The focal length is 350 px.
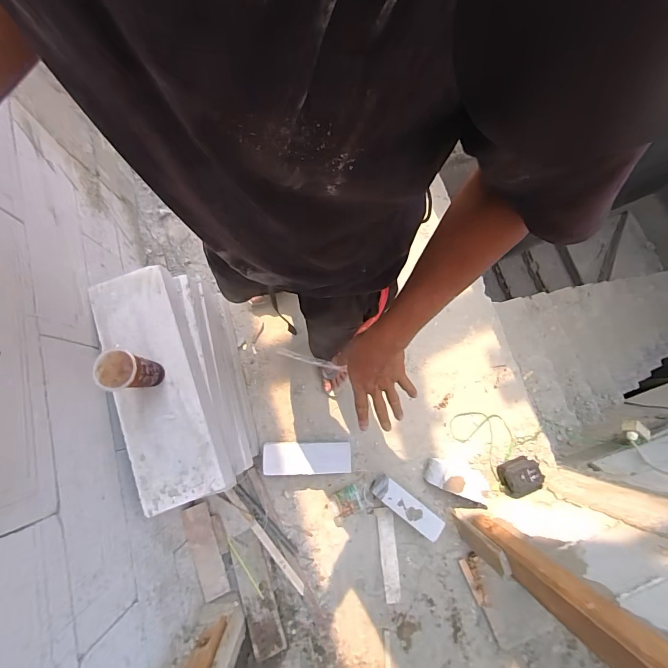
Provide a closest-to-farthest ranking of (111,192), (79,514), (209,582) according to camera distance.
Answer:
1. (79,514)
2. (209,582)
3. (111,192)

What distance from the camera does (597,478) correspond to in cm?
119.2

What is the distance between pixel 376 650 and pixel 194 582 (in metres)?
0.65

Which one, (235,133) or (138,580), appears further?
(138,580)

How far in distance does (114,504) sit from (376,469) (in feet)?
2.68

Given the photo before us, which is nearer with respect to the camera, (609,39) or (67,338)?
(609,39)

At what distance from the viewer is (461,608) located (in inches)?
48.63

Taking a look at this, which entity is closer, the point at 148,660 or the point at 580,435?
the point at 148,660

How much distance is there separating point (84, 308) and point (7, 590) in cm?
61.0

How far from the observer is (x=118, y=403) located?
0.87 m

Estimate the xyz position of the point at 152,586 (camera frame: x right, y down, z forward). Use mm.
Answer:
(-457, 636, 890)

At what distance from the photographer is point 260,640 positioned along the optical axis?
112.7 cm

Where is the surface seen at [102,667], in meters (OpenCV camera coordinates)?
(-0.442, 0.637, 0.672)

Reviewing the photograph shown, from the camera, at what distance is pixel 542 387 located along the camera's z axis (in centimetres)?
158.6

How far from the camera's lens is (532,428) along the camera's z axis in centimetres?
136.1

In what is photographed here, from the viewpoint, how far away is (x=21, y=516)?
0.59 meters

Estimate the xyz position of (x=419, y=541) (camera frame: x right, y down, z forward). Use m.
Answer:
(0.304, 0.737, 1.253)

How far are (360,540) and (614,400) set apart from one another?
5.298 feet

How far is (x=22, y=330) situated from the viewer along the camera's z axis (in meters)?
0.70

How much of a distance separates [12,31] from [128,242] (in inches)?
43.28

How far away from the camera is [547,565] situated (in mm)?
804

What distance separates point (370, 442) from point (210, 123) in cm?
123.9

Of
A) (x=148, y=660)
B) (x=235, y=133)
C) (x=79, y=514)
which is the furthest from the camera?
(x=148, y=660)
